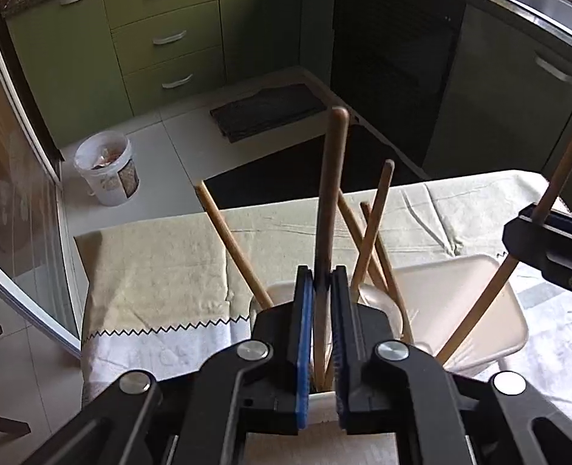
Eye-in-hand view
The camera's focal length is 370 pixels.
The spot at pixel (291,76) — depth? 70.8 in
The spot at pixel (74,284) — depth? 45.1 in
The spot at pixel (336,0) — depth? 49.5 in
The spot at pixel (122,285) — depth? 14.5 in
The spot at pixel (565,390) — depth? 10.8 in
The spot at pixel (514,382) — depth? 2.6 in
